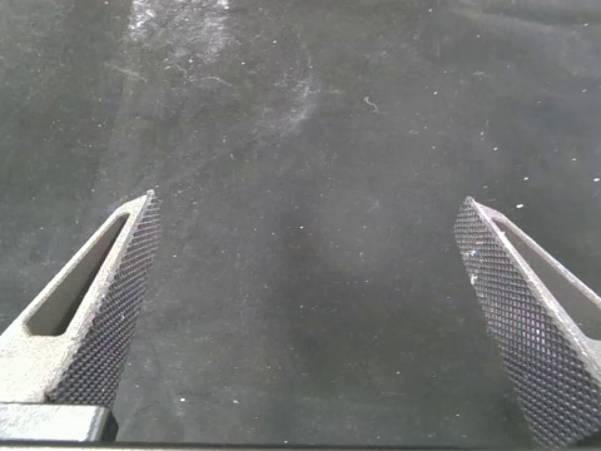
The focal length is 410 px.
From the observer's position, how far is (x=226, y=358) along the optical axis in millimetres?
175

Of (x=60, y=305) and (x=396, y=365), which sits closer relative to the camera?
(x=60, y=305)

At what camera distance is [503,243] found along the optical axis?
0.110 m

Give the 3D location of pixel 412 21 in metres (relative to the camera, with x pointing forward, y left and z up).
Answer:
(0.276, -0.075, 0.136)

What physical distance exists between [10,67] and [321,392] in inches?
10.09

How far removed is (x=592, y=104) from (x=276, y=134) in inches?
7.72

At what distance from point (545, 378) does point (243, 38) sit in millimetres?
243

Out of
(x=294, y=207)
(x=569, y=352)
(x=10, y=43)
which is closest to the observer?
(x=569, y=352)

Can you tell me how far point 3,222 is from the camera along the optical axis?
0.638 feet

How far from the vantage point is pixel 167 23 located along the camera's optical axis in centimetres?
25.8

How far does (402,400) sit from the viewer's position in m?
0.173

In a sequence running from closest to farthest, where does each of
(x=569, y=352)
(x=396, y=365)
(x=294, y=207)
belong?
(x=569, y=352)
(x=396, y=365)
(x=294, y=207)

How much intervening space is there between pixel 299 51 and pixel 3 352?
0.230 meters

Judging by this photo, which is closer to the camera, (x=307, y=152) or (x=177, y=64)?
(x=307, y=152)

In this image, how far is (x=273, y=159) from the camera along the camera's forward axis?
0.718 feet

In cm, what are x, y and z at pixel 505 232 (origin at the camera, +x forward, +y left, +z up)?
(11.4, -5.6, -0.2)

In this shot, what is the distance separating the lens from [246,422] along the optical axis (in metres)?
0.166

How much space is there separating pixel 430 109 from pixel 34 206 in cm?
22.3

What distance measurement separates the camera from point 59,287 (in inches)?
3.54

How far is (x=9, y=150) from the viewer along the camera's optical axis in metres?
0.211

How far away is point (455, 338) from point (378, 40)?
0.621ft

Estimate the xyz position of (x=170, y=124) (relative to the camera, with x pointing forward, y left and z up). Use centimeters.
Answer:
(22.4, 7.3, 5.6)

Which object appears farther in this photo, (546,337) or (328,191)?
(328,191)
